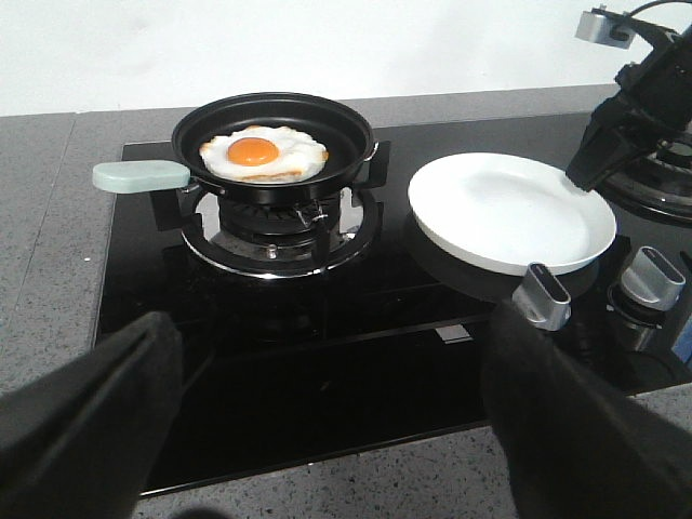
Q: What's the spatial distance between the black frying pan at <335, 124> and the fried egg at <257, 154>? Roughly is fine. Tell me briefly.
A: Around 3 in.
